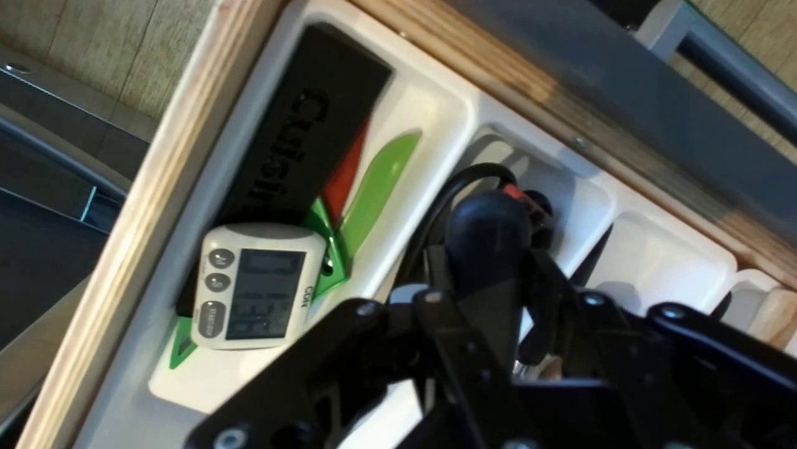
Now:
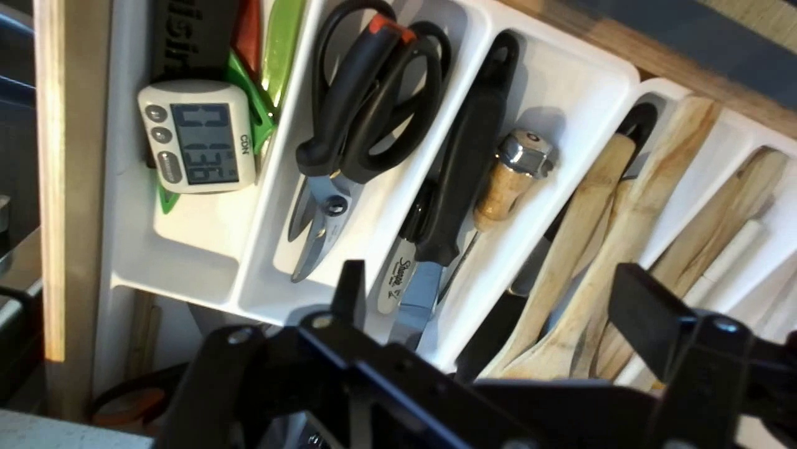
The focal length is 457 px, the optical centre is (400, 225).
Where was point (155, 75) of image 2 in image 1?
[228, 214]
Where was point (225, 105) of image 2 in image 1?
[302, 253]
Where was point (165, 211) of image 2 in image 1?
[173, 365]
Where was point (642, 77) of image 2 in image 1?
[739, 267]
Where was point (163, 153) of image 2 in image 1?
[209, 303]
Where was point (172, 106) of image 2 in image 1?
[243, 251]
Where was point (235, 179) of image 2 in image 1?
[281, 335]
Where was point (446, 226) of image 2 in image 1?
hidden
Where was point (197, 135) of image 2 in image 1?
[257, 283]
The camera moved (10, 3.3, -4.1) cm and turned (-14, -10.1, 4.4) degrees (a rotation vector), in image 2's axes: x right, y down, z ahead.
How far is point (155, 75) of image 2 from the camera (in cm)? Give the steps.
Match in image 1: (228, 214)
Lens distortion: small
Without the rotation = (228, 214) rotated by (14, 10.1, -4.4) degrees = (307, 113)
Disparity in x = 307 - 155 = 152 px
Pixels from centre = 307 - 400 = -93 px
Depth = (focal length * move right - pixels from centre * move ahead) / disparity = (457 * 10 - (-93) * (-4.1)) / 152 = (4570 - 381.3) / 152 = 4188.7 / 152 = 27.6 cm
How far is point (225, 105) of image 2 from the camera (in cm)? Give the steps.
Match in image 1: (302, 253)
Lens distortion: small
Without the rotation = (302, 253) rotated by (14, 10.1, -4.4) degrees = (382, 145)
Disparity in x = 382 - 225 = 157 px
Pixels from centre = 382 - 400 = -18 px
Depth = (focal length * move right - pixels from centre * move ahead) / disparity = (457 * 10 - (-18) * (-4.1)) / 157 = (4570 - 73.8) / 157 = 4496.2 / 157 = 28.6 cm
